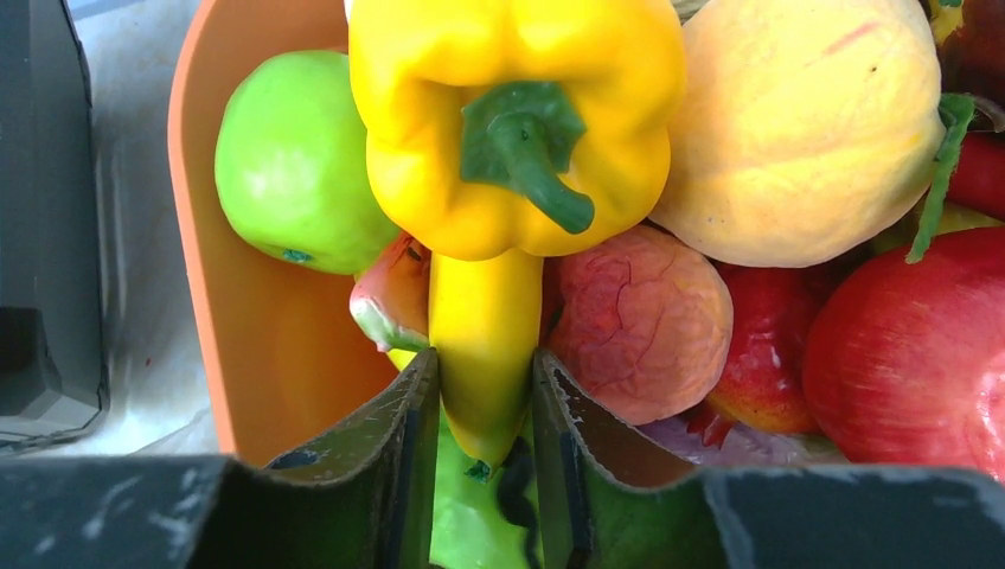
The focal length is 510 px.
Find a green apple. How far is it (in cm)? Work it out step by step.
Pixel: (301, 210)
Endpoints: (263, 63), (326, 272)
Size in pixels = sqrt((326 - 263)^2 + (272 - 63)^2) = 218 px
True size: about 7.5 cm
Distance from the camera = focal length * true size / size in pixels = 510 * 7.5 / 218 = 17.5 cm
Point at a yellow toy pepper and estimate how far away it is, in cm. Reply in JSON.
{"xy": [518, 94], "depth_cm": 10.1}
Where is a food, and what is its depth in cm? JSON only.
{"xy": [807, 130], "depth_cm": 11.3}
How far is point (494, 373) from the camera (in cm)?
13.4
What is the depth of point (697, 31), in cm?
12.8
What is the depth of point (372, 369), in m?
0.235
